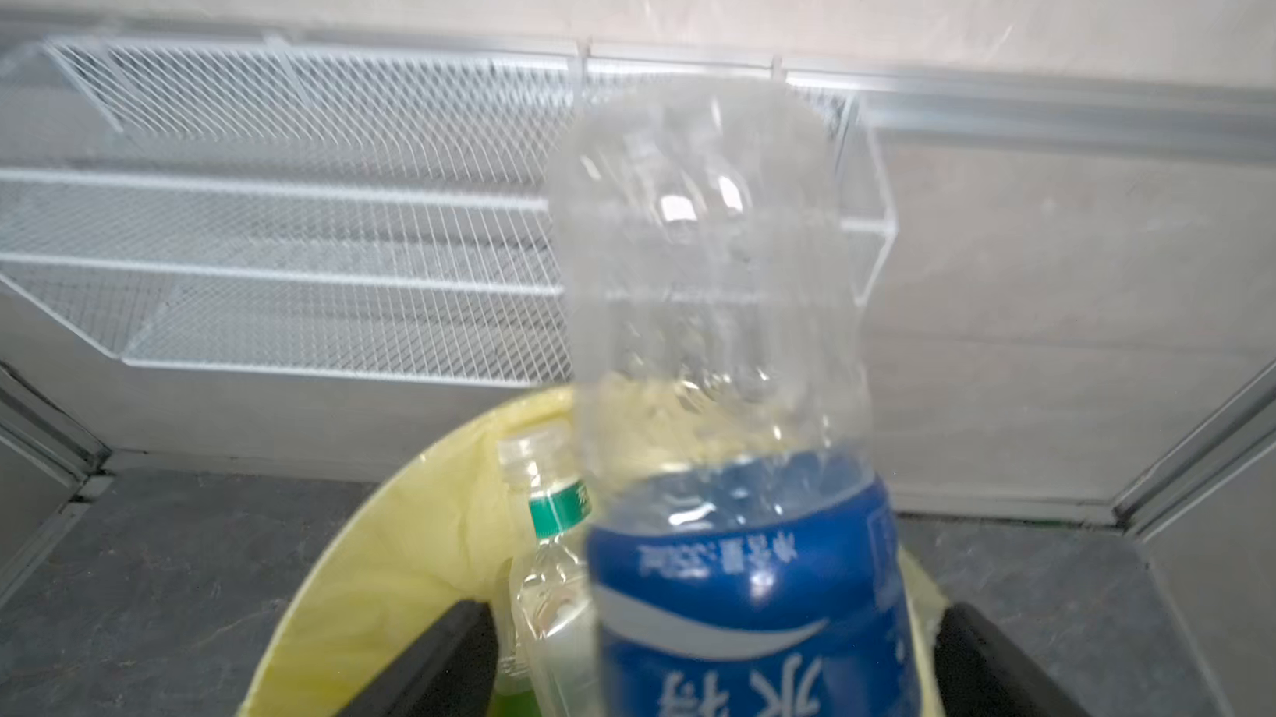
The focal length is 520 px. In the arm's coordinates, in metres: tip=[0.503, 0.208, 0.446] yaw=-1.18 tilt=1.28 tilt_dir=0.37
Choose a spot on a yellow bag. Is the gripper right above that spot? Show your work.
Yellow bag: pixel (423, 551)
Where the gripper would land: below the image
Offset right in the image ≈ -0.136 m
Offset up in the image ≈ 0.088 m
Image right, in the arm's axes = (cos(yaw), sin(yaw)) = (cos(-1.18), sin(-1.18)) = (0.381, -0.925)
Image up, in the arm's axes = (-sin(yaw), cos(yaw)) = (0.925, 0.381)
Move = offset right × image right + offset up × image up = -0.136 × (0.381, -0.925) + 0.088 × (0.925, 0.381) = (0.030, 0.159) m
Goal = tip + move = (0.503, 0.208) + (0.030, 0.159) = (0.533, 0.367) m
Distance to move = √(0.030² + 0.159²) = 0.162 m
Lined up (within 0.02 m)? 0.162 ≥ 0.02, so no
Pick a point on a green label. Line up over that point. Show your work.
Green label: pixel (558, 509)
Where the gripper would land: below the image
Offset right in the image ≈ -0.068 m
Offset up in the image ≈ 0.102 m
Image right, in the arm's axes = (cos(yaw), sin(yaw)) = (cos(-1.18), sin(-1.18)) = (0.381, -0.925)
Image up, in the arm's axes = (-sin(yaw), cos(yaw)) = (0.925, 0.381)
Move = offset right × image right + offset up × image up = -0.068 × (0.381, -0.925) + 0.102 × (0.925, 0.381) = (0.068, 0.102) m
Goal = tip + move = (0.503, 0.208) + (0.068, 0.102) = (0.571, 0.310) m
Distance to move = √(0.068² + 0.102²) = 0.123 m
Lined up already (within 0.02 m)? 0.123 ≥ 0.02, so no
